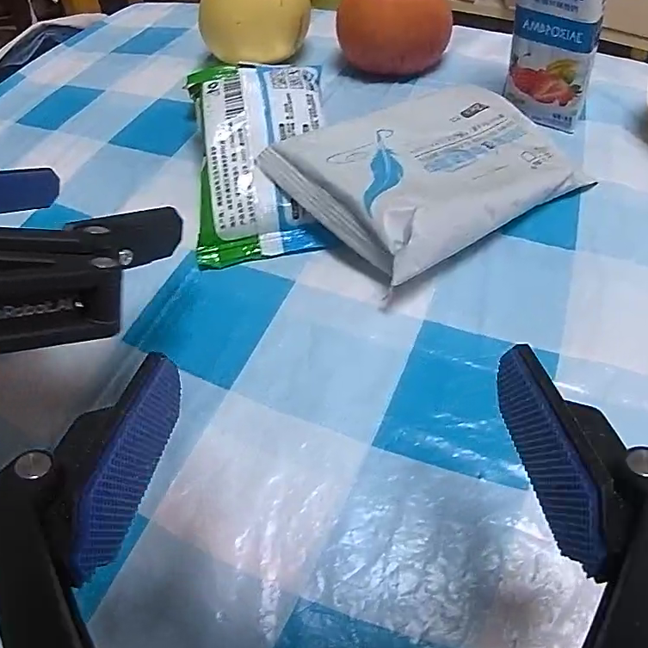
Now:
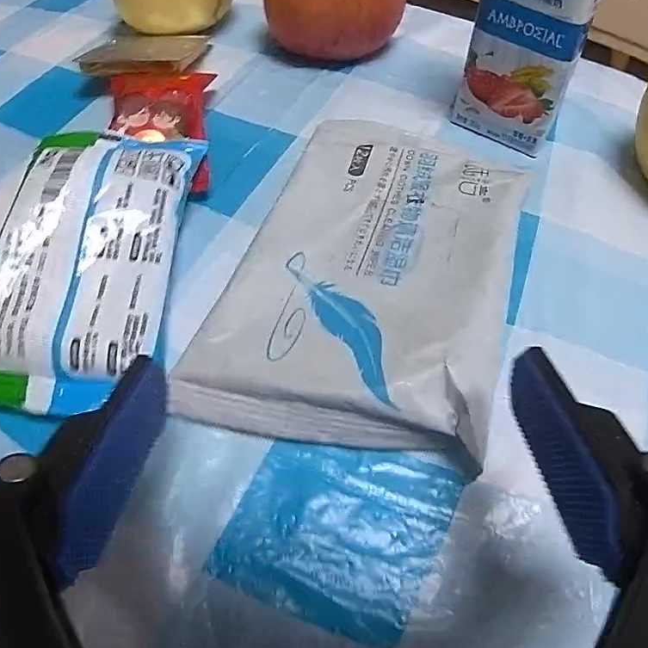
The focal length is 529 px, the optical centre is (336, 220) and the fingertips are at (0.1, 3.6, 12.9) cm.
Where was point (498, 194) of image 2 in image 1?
[550, 161]
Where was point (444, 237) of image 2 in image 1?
[517, 190]
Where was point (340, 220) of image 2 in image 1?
[440, 184]
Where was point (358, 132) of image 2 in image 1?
[437, 123]
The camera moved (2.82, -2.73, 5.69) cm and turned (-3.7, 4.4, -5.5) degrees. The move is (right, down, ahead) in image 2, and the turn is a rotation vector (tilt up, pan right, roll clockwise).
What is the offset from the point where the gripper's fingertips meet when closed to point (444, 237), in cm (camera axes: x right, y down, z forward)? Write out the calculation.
In image 1: (517, 190)
Lens distortion: small
Without the rotation = (517, 190) rotated by (3.7, -4.4, 5.5) degrees = (477, 172)
Disparity in y = 172 − 237 = -65 px
Pixels from centre = 172 − 220 = -48 px
Depth = (focal length × move down − pixels from centre × move ahead) ÷ disparity = (529 × (-2.73) − (-48) × 5.69) ÷ (-65) = (-1444.17 − (-273.12)) ÷ (-65) = -1171.05 ÷ (-65) = 18.0 cm
Right of the camera = (x − centre x) × depth ÷ focal length = (444 − 336) × 18.0 ÷ 529 = 3.7 cm
Down from the camera = (y − centre y) × depth ÷ focal length = (237 − 220) × 18.0 ÷ 529 = 0.6 cm
Offset = (right, down, depth) − fingertips = (3.7, 0.6, 18.0) − (0.1, 3.6, 12.9) = (3.6, -3.0, 5.1) cm
Would closing now pinch that exact spot? no
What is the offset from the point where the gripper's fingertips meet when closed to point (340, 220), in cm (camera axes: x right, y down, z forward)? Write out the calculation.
In image 1: (440, 184)
Lens distortion: small
Without the rotation = (440, 184) rotated by (3.7, -4.4, 5.5) degrees = (403, 158)
Disparity in x = 403 − 340 = 63 px
Pixels from centre = 403 − 336 = 67 px
Depth = (focal length × move right − pixels from centre × move ahead) ÷ disparity = (529 × 2.82 − 67 × 5.69) ÷ 63 = (1491.78 − 381.23) ÷ 63 = 1110.55 ÷ 63 = 17.6 cm
Right of the camera = (x − centre x) × depth ÷ focal length = (340 − 336) × 17.6 ÷ 529 = 0.1 cm
Down from the camera = (y − centre y) × depth ÷ focal length = (220 − 220) × 17.6 ÷ 529 = 0.0 cm
Offset = (right, down, depth) − fingertips = (0.1, 0.0, 17.6) − (0.1, 3.6, 12.9) = (0.0, -3.6, 4.7) cm
Would closing now pinch that exact spot? no
